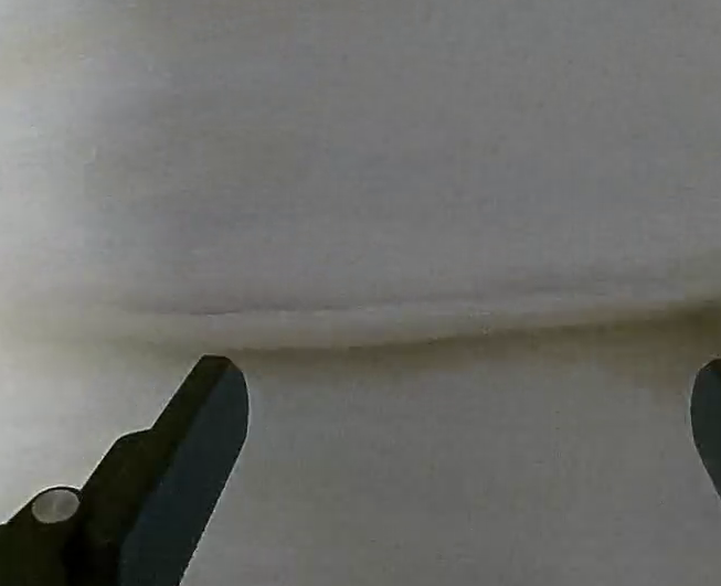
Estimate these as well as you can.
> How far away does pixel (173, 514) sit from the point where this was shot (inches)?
3.2 inches
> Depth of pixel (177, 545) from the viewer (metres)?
0.082 metres
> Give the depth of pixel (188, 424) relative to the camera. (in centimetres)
9.0 centimetres
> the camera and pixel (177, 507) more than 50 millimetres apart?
yes
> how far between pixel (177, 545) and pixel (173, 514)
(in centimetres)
0.4 centimetres
